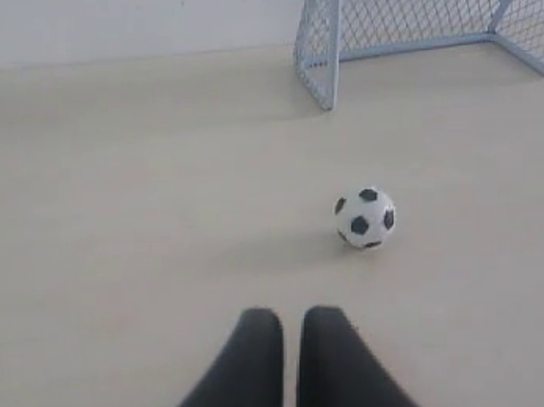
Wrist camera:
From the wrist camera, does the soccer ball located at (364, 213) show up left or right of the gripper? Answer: My answer: right.
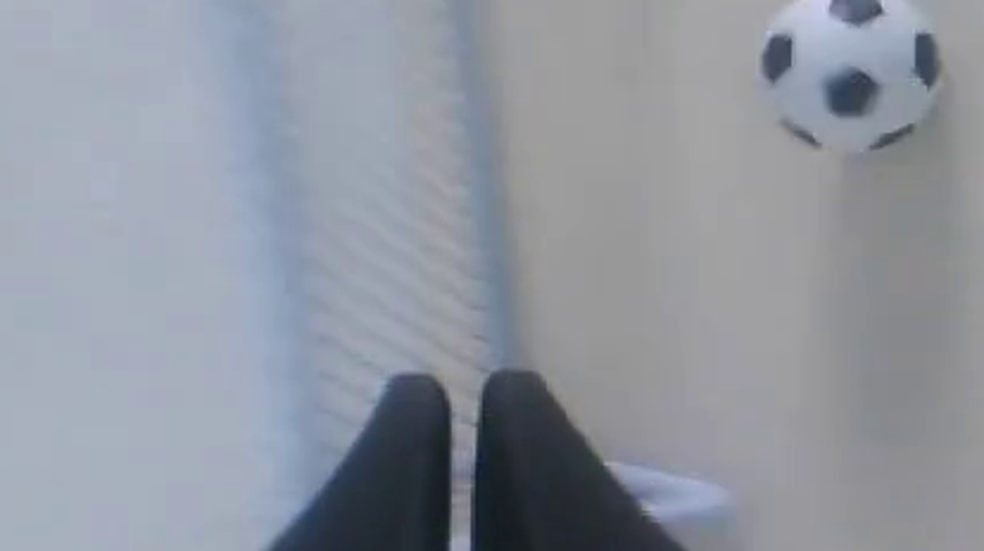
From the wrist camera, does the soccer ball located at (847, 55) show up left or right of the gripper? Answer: My answer: right.
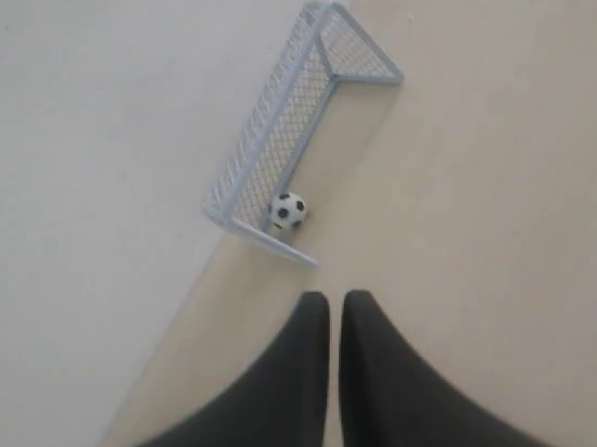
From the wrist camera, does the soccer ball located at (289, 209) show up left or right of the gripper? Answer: My answer: left.
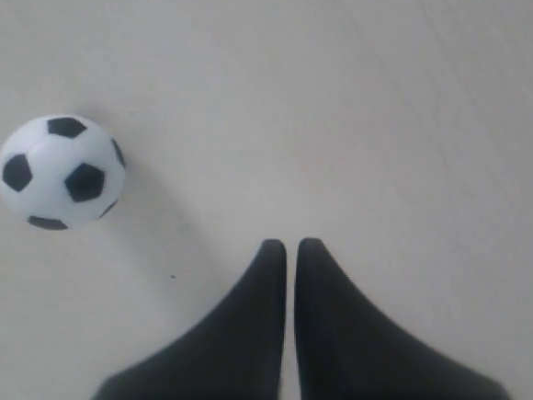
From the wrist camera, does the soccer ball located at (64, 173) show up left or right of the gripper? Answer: My answer: left.
